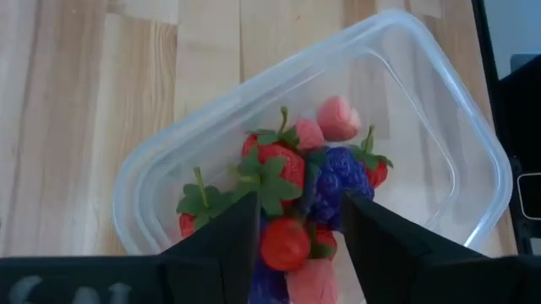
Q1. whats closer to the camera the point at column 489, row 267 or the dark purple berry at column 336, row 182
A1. That would be the point at column 489, row 267.

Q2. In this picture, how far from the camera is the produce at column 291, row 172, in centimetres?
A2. About 13.9 cm.

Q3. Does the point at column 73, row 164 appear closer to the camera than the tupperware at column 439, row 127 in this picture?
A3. Yes.

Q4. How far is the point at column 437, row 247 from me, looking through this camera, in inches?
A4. 2.4 in from the camera.

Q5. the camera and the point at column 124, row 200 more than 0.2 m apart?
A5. No.

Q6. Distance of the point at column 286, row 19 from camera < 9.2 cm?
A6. No.

